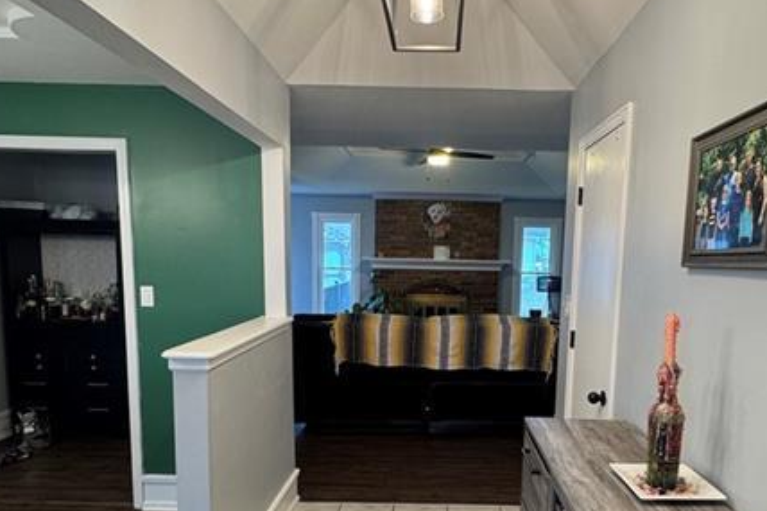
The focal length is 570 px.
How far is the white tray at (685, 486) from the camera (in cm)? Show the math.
Opposite edges: (609, 464), (726, 502)
True size ≈ 28.8 cm
Apparent size = √((726 - 609)² + (502 - 464)²) = 123 px
Distance = focal length · true size / apparent size = 570 · 28.8 / 123 = 133.5 cm
